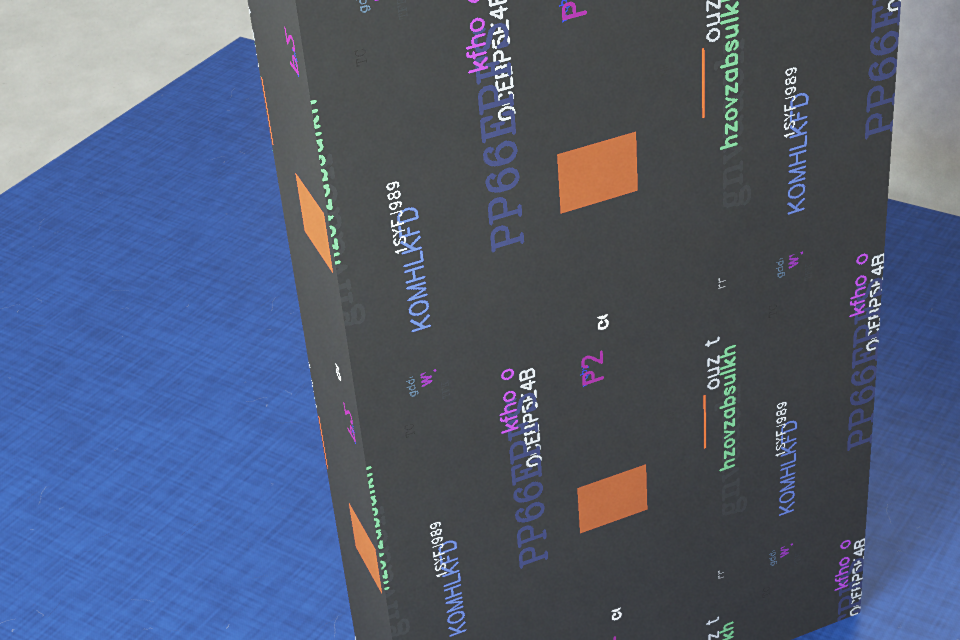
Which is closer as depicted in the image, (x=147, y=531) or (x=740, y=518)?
(x=740, y=518)

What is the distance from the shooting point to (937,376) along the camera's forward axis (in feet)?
2.566

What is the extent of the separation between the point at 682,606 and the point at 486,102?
22.7 centimetres

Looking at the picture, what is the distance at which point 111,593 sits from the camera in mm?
711

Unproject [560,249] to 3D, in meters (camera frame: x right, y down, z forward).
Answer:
(0.024, -0.021, 0.519)

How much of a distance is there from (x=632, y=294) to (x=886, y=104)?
0.097 meters

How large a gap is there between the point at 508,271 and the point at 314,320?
0.216 feet

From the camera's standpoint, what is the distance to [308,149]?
479mm

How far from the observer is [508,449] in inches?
21.77

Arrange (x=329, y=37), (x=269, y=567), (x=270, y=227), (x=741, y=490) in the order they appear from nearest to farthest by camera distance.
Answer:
(x=329, y=37), (x=741, y=490), (x=269, y=567), (x=270, y=227)

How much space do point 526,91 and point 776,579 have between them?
0.239m

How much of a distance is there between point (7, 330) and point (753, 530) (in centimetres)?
41.6

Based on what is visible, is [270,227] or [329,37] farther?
[270,227]

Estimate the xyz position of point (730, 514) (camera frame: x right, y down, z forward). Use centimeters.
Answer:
(8.6, 6.7, 61.1)

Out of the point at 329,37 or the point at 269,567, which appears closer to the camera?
the point at 329,37

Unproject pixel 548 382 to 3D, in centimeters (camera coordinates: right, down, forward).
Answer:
(2.1, 1.9, 54.5)

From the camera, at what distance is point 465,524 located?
0.563 m

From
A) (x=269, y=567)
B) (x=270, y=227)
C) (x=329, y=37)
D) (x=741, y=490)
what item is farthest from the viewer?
(x=270, y=227)

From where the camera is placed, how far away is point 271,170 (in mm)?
973

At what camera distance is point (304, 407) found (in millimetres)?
800

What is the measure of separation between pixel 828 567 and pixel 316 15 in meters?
0.311

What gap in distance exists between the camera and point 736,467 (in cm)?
59.9

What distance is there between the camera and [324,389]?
559 millimetres
